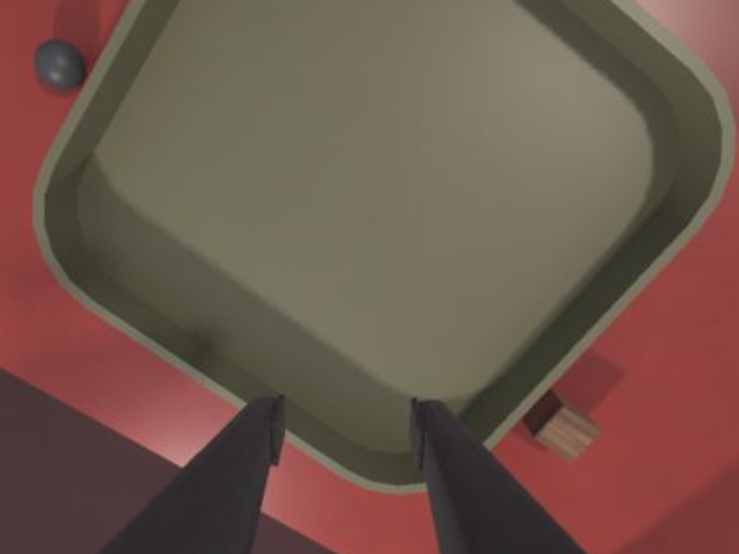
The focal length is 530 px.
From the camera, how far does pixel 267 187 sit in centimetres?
33.4

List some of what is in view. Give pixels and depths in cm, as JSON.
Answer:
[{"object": "ball", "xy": [59, 64], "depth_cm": 29.1}, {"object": "block", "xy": [561, 426], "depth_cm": 35.3}, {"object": "tray", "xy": [379, 166], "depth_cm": 33.3}]

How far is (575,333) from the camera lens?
331mm

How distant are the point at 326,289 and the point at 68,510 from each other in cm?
151.5

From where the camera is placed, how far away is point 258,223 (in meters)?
0.339

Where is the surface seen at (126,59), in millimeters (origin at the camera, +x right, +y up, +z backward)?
(-135, 121, -292)

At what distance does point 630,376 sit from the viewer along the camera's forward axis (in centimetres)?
37.5

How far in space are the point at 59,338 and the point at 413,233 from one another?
25.5cm

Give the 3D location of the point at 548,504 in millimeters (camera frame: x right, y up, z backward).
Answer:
(130, -167, -397)

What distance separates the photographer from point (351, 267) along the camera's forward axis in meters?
0.347

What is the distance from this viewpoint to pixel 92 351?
1.177 feet

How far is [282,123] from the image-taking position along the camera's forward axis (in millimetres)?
325

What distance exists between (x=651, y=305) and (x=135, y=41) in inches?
13.88

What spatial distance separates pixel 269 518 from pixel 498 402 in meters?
1.304

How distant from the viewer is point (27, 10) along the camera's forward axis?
30.7 cm
